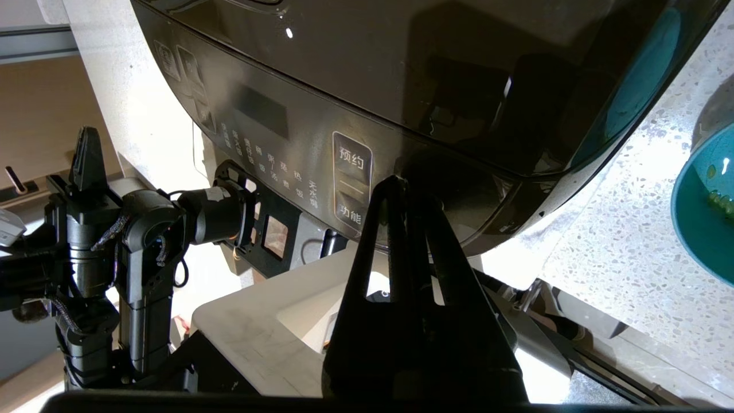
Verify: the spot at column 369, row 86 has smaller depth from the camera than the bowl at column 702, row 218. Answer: Yes.
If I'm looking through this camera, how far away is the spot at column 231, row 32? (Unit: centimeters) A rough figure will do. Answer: 15 cm, roughly.
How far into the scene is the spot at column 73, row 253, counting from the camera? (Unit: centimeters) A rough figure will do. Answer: 43 cm.
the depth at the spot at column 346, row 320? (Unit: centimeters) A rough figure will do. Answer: About 8 cm from the camera.
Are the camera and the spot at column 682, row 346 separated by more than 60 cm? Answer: No.
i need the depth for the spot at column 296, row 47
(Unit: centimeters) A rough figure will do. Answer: 13 cm or so.
